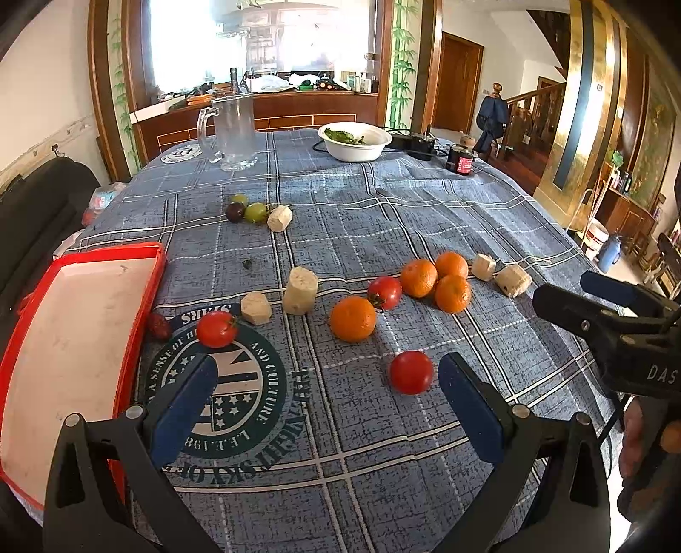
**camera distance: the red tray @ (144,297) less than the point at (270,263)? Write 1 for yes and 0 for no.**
1

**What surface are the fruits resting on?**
They are on a table covered with a blue patterned cloth.

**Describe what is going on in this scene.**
Small round fruits and pale chunks are scattered about, with a red-rimmed tray on the left and black gripper jaws reaching in at the bottom. Farther back are a clear glass pitcher and a white bowl with something green in it. A wooden staircase can be seen in the background on the right.

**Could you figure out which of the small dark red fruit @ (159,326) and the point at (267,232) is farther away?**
the point at (267,232)

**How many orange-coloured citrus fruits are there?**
Four

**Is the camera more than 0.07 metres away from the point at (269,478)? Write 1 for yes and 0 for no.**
1

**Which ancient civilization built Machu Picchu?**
The Inca

